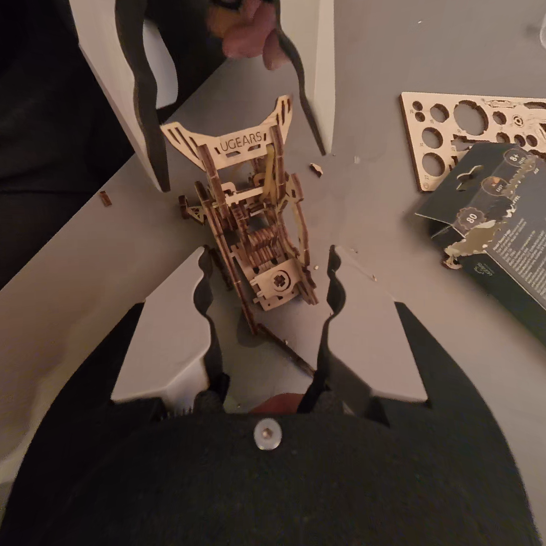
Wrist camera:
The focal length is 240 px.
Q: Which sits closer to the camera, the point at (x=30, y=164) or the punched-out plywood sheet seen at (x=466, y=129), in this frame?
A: The point at (x=30, y=164)
